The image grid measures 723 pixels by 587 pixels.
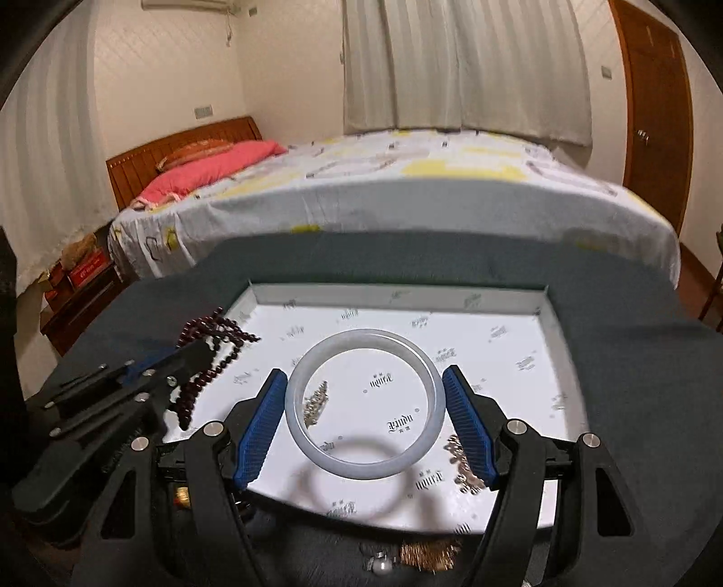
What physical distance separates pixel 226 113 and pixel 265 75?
0.43m

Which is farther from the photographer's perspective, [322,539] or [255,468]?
[322,539]

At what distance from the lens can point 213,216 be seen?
652 mm

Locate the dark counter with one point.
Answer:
(632,361)

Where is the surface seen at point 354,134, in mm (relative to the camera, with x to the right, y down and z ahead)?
(-71, -1170, 1663)

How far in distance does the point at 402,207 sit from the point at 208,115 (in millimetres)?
1949

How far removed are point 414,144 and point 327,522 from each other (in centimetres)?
114.3

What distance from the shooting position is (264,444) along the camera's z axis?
84mm

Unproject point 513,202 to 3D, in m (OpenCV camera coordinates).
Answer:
(0.254, -0.174, 0.404)

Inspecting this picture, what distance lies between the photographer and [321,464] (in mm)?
97

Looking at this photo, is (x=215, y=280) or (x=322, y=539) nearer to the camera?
(x=322, y=539)

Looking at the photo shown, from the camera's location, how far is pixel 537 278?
314mm

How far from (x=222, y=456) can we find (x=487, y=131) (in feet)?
6.19

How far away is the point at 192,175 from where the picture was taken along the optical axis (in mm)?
984

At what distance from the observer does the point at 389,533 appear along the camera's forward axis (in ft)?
0.38

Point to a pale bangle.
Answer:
(363, 467)

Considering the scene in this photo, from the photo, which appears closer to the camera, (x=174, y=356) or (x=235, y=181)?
(x=174, y=356)

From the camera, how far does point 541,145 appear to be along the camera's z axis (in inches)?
50.41

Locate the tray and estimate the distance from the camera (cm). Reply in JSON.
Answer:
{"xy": [556, 361], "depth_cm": 19.1}

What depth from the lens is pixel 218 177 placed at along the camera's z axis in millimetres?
1073
